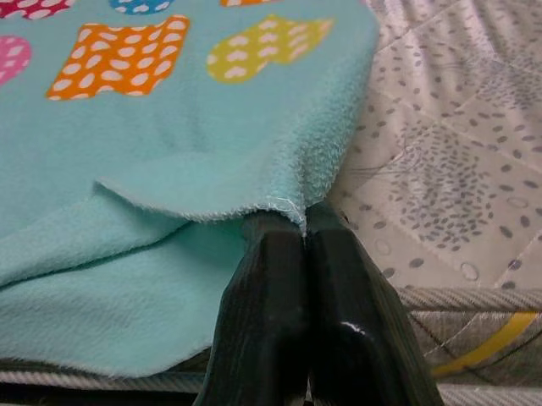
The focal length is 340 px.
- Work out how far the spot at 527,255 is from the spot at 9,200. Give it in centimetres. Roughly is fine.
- About 34 centimetres
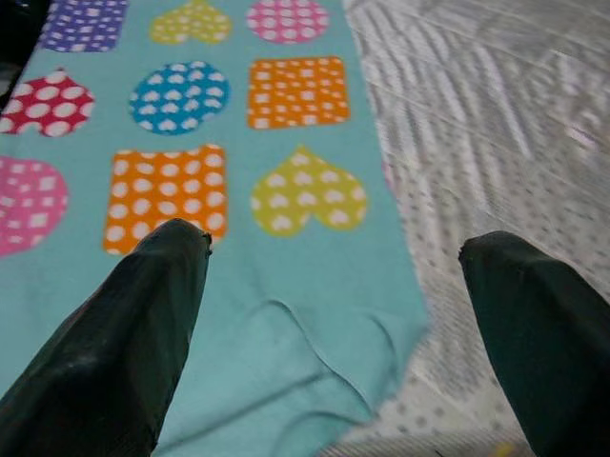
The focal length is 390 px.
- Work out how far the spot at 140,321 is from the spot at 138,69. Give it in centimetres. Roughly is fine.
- About 58 centimetres
